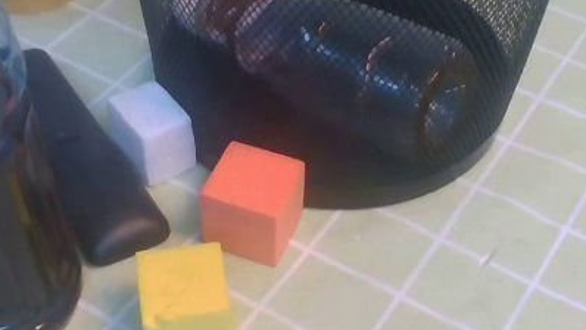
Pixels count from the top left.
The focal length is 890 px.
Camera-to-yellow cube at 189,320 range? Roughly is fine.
351 mm
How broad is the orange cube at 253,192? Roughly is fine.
47 mm
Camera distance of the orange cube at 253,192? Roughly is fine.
393 mm
